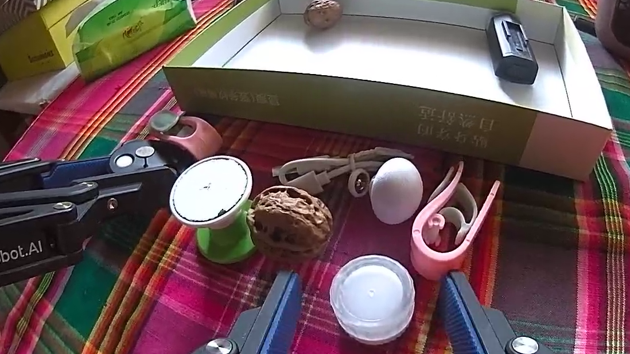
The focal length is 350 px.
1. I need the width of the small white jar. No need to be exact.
From the image, the width of the small white jar is estimated at 3 centimeters.
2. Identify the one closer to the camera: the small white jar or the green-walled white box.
The nearer to the camera, of the small white jar and the green-walled white box, is the small white jar.
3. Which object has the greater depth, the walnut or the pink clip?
Comparing the walnut with the pink clip, the object at greater depth is the walnut.
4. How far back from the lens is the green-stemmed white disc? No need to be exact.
Relative to the camera, the green-stemmed white disc sits at a depth of 12 centimeters.
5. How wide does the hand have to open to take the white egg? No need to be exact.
Measured across, the white egg comes to 2 centimeters.
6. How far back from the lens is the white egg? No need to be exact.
The white egg has a depth from the camera of 13 centimeters.
